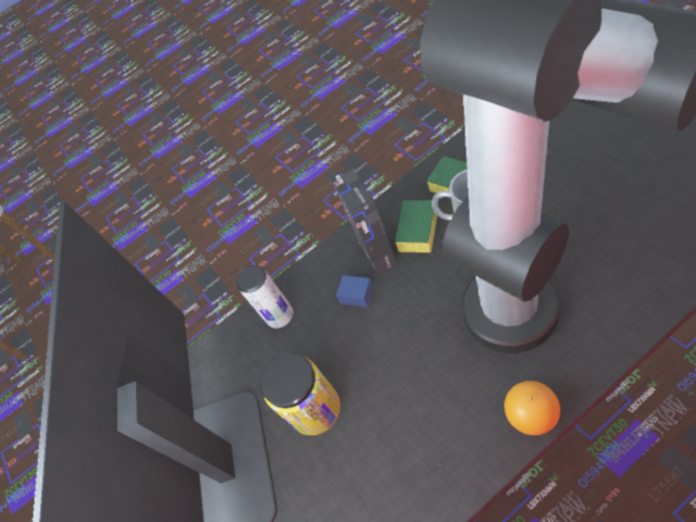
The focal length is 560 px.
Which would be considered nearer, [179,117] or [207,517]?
[207,517]

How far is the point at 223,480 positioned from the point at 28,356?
1686 millimetres

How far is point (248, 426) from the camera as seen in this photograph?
89.9 centimetres

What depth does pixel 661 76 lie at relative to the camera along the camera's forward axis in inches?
21.34

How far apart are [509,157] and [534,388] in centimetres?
34.5

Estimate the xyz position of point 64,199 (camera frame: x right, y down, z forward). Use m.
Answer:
(-1.356, -0.294, 2.650)

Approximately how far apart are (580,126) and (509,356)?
0.487 m

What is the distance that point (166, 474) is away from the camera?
0.717 m

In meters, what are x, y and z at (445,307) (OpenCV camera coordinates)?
(0.161, 0.077, 0.934)

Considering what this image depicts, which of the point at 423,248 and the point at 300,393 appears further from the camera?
the point at 423,248

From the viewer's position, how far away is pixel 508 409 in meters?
0.768

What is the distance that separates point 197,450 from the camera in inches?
30.15

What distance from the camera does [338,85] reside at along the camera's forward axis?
2556 millimetres

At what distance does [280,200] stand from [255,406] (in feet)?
4.684

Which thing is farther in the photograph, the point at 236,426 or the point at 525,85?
the point at 236,426

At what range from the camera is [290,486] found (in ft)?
2.750

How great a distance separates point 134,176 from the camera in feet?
8.529
